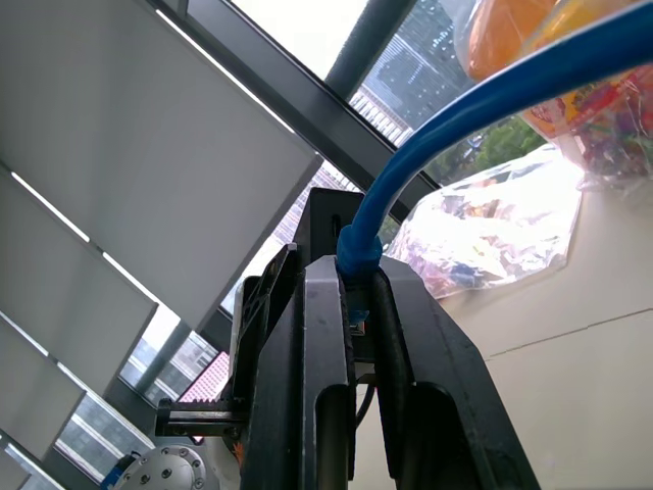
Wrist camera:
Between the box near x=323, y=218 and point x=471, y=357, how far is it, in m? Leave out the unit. 0.090
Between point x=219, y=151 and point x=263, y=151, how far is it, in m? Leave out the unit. 0.141
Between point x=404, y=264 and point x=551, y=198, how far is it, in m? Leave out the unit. 0.408
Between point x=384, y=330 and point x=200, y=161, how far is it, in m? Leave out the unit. 1.209
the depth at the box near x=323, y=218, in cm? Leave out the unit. 14.7
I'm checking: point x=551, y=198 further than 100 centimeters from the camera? No.
